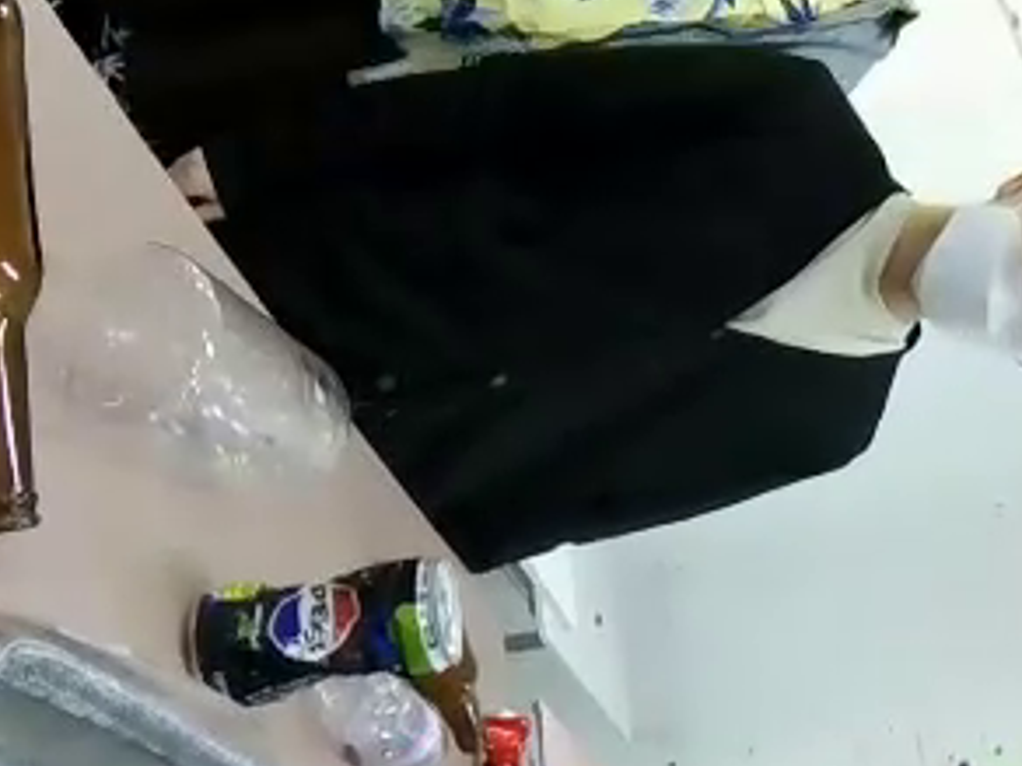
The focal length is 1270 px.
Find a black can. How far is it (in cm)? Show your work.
Pixel: (386, 617)
Endpoints: (189, 650), (459, 613)
Apparent size = √((459 − 189)² + (650 − 613)²) = 273 px
Actual size ≈ 13.3 cm
Distance from the camera = focal length × actual size / apparent size = 1270 × 13.3 / 273 = 61.9 cm
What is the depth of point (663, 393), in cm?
104.3
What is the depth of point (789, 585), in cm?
402.4
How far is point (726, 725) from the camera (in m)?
3.896
